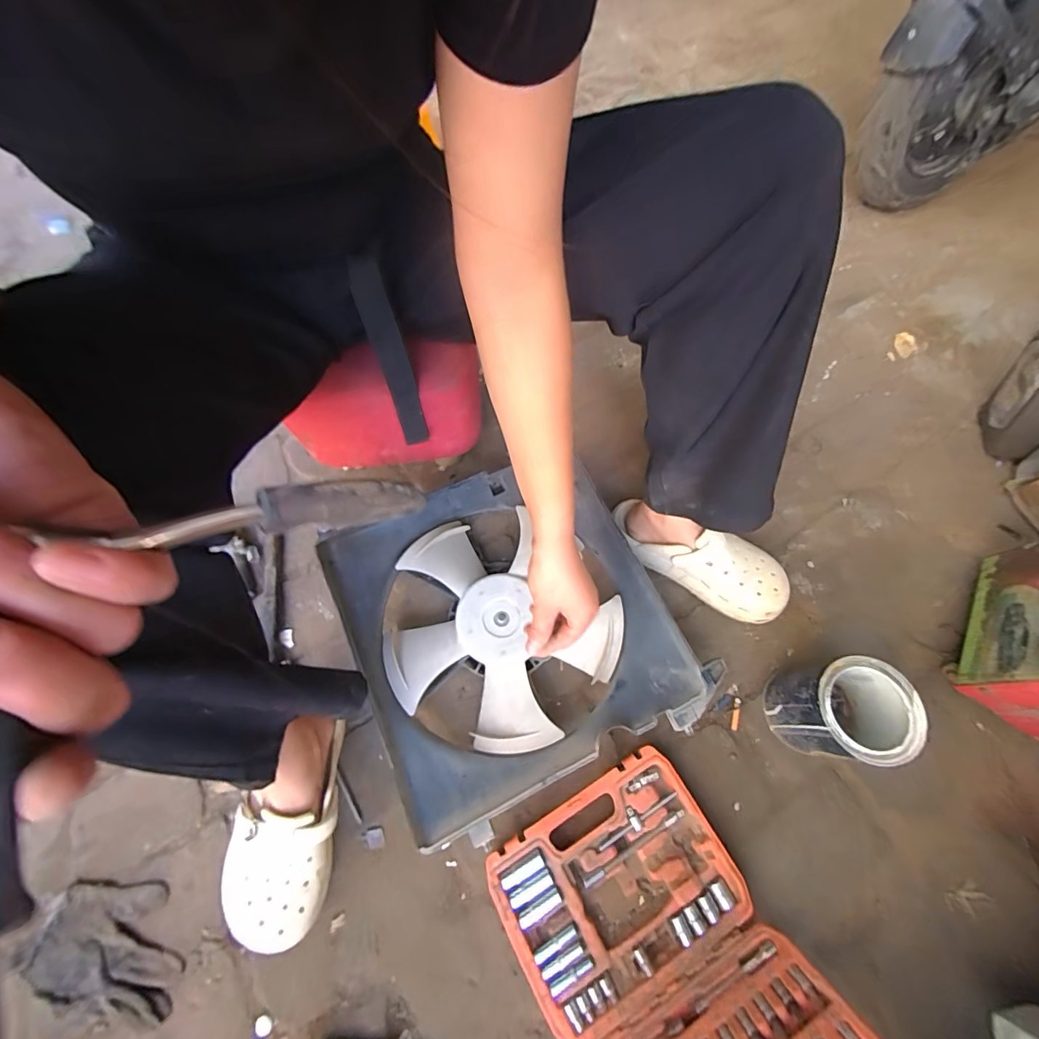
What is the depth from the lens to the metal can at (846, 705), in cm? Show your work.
Edges: (763, 694), (929, 724)
Physical size parallel to the image plane ~ 20.0 cm
Size in pixels = sqrt((929 - 763)**2 + (724 - 694)**2) = 169 px
Focal length ~ 450 px
Depth = focal length * physical size / size in pixels = 450 * 20.0 / 169 = 53.3 cm
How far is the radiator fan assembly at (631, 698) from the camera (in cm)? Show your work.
Edges: (451, 484), (570, 774)
Physical size parallel to the image plane ~ 41.3 cm
Size in pixels = sqrt((570 - 451)**2 + (774 - 484)**2) = 313 px
Depth = focal length * physical size / size in pixels = 450 * 41.3 / 313 = 59.4 cm
